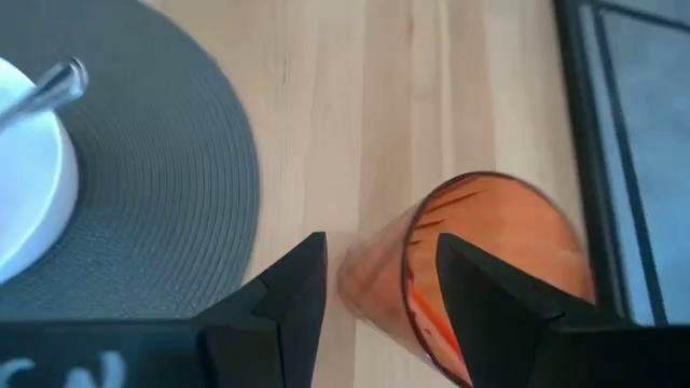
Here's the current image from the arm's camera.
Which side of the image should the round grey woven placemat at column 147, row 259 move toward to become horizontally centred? right
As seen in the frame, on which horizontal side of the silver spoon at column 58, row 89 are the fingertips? right
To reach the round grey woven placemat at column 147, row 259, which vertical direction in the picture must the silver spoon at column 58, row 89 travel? down
